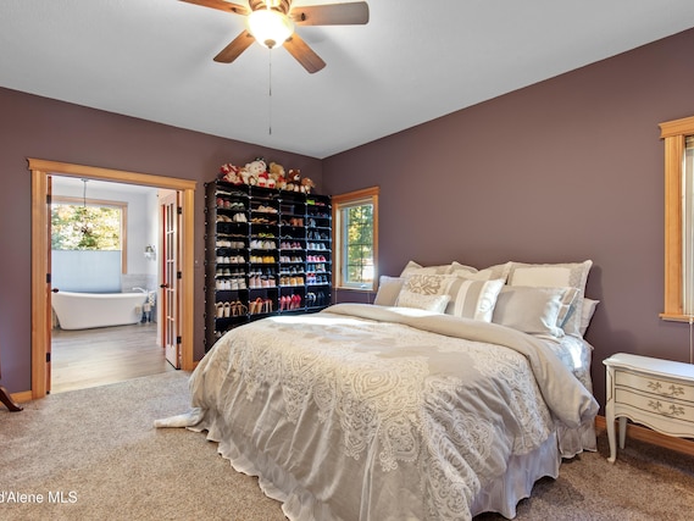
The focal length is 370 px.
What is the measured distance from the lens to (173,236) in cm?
428

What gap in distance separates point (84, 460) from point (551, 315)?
9.79ft

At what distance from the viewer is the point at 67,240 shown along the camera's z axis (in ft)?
23.1

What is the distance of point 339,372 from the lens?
1.61 metres

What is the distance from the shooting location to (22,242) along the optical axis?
3.15 m

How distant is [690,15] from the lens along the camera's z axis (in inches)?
87.3

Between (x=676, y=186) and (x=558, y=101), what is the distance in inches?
41.1

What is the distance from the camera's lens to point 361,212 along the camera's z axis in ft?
15.8

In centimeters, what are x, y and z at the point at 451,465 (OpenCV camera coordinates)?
(37, 72, 131)

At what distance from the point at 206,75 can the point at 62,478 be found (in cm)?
282

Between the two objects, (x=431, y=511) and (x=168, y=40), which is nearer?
(x=431, y=511)

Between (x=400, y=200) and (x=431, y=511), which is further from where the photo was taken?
(x=400, y=200)

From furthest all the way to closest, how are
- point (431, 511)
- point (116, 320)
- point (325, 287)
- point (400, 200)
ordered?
point (116, 320), point (325, 287), point (400, 200), point (431, 511)

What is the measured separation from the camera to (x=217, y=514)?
1.73 m

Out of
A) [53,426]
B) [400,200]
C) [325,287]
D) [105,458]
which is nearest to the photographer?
[105,458]

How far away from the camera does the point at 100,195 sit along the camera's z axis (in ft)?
22.9

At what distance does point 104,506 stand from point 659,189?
367 centimetres

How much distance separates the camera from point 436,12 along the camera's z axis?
2.16 m

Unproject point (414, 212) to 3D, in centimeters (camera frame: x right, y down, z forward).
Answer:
(73, -52, 403)

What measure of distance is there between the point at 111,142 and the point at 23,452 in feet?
8.85

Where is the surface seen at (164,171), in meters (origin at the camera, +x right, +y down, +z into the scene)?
(-1.95, -0.95, 3.90)

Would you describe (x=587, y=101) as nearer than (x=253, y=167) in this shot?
Yes

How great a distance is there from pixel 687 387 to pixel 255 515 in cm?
225
